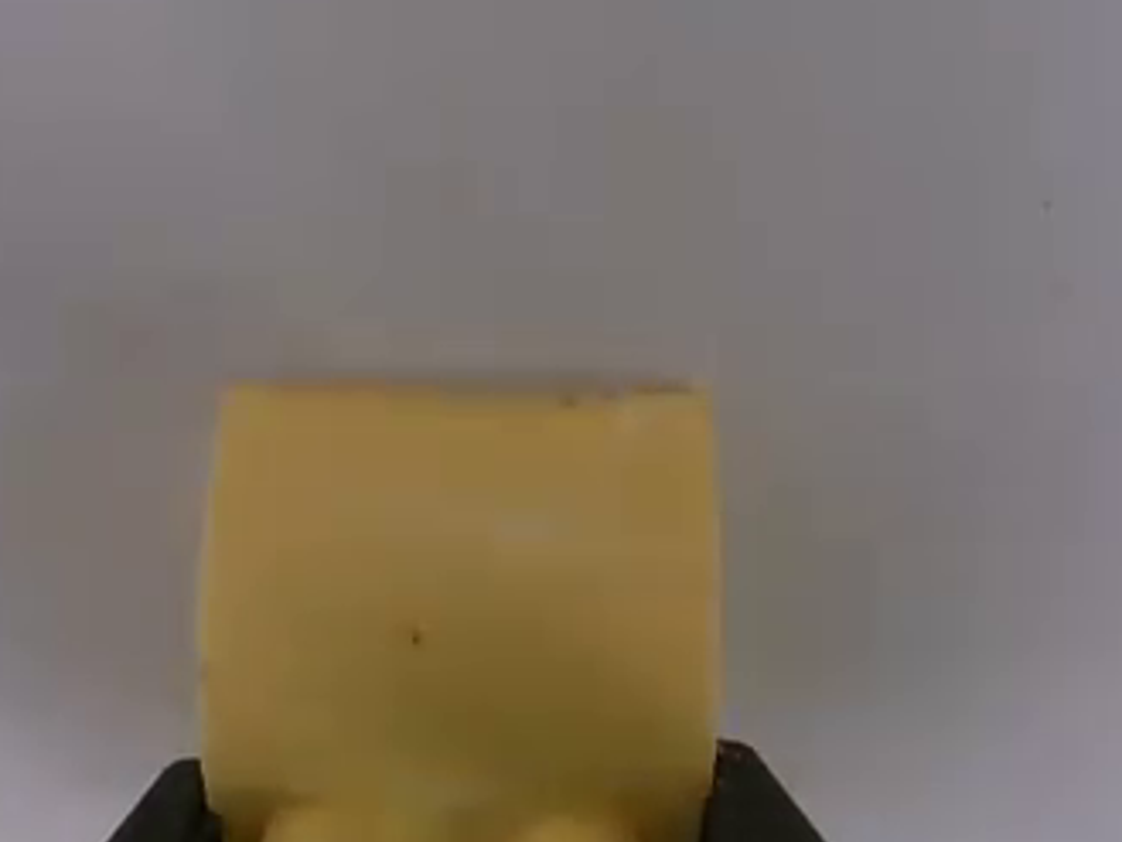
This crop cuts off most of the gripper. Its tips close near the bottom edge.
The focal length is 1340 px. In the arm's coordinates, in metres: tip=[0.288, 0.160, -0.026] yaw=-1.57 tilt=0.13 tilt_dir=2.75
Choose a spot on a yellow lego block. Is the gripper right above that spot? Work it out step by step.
Yellow lego block: at (458, 598)
Spot straight below the gripper: (460, 706)
Gap right in the image ≈ 0.000 m
Gap up in the image ≈ 0.021 m
Image right, in the arm's axes = (cos(yaw), sin(yaw)) = (cos(-1.57), sin(-1.57)) = (0.001, -1.000)
Image up, in the arm's axes = (-sin(yaw), cos(yaw)) = (1.000, 0.001)
Move = gap right * image right + gap up * image up = 0.000 * (0.001, -1.000) + 0.021 * (1.000, 0.001) = (0.021, 0.000) m
Goal = tip + move = (0.288, 0.160) + (0.021, 0.000) = (0.309, 0.160) m
Distance to move = sqrt(0.021^2 + 0.000^2) = 0.021 m
Lined up (within 0.02 m)? 0.021 >= 0.02, so no
